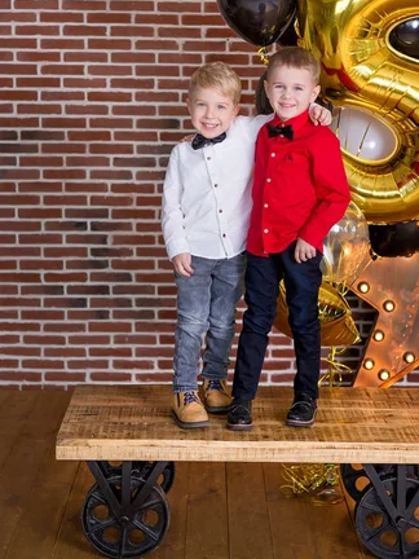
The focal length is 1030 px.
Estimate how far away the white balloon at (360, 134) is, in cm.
309.2
